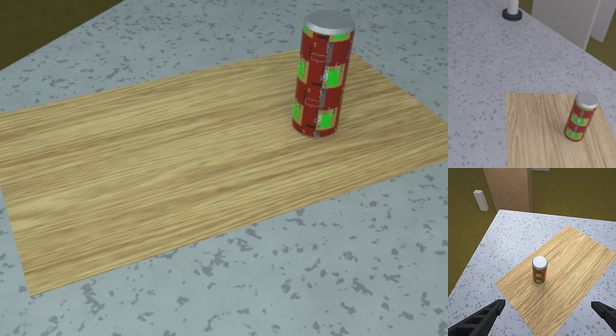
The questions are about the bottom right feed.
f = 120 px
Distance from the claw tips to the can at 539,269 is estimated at 11.0 in.
